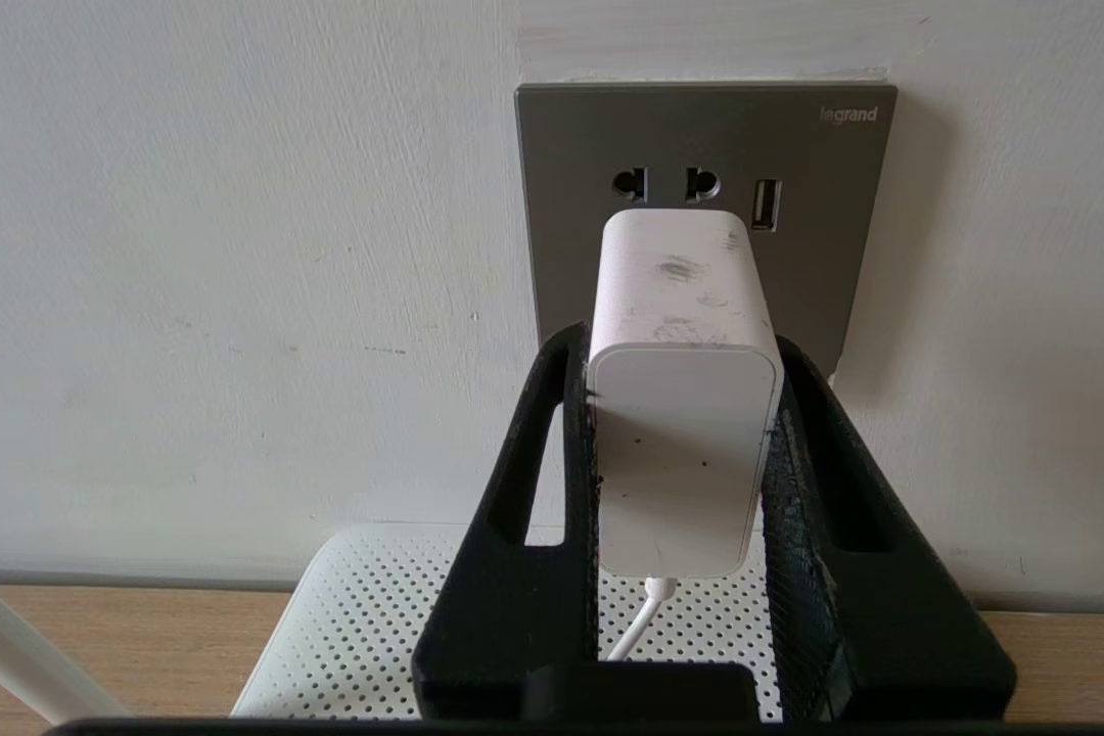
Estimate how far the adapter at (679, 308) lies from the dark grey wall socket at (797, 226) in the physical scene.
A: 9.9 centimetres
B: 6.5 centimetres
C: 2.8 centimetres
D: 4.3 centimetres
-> B
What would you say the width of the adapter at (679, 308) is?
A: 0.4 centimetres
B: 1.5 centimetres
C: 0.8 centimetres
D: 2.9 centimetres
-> D
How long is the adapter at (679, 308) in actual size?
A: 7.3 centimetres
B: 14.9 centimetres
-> A
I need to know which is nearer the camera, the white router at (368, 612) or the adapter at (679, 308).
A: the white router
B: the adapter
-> B
